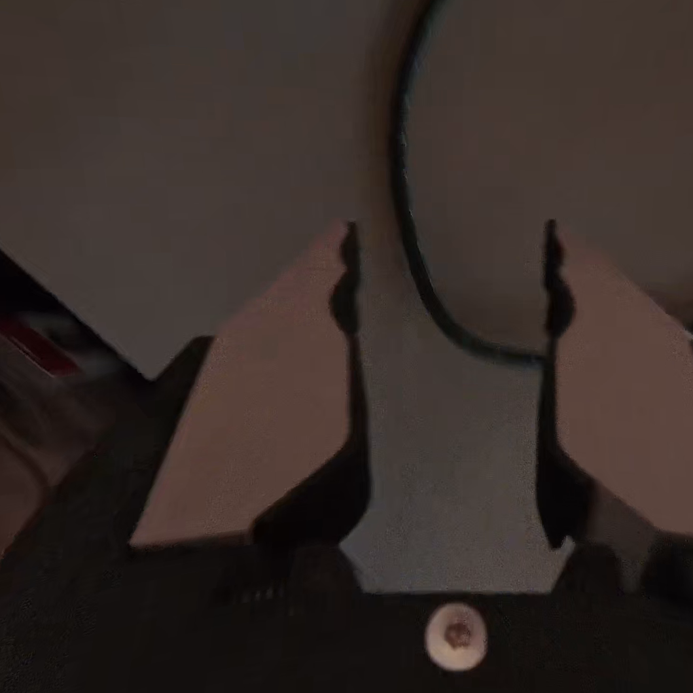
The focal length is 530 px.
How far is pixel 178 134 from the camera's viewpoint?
21.5 cm

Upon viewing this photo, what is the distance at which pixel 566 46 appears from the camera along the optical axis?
17.1 centimetres

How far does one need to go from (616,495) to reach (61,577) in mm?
64

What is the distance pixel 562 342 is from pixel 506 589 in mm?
177

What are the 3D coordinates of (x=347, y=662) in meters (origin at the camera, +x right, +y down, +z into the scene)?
(0.001, 0.028, 0.053)

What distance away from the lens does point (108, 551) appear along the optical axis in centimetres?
7.1

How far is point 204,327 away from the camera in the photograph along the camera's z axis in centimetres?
23.4

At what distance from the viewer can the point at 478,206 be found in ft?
0.64

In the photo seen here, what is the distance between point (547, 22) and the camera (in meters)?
0.17

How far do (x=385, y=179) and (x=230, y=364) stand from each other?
5.17 inches

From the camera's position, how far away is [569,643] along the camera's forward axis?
5.0 cm

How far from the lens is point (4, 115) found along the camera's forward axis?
230 mm

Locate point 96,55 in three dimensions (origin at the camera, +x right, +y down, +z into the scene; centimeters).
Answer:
(-9.4, -11.5, 21.4)

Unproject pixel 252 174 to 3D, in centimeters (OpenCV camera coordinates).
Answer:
(-3.5, -7.0, 21.2)

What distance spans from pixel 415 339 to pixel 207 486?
147 millimetres

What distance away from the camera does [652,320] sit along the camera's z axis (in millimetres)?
88
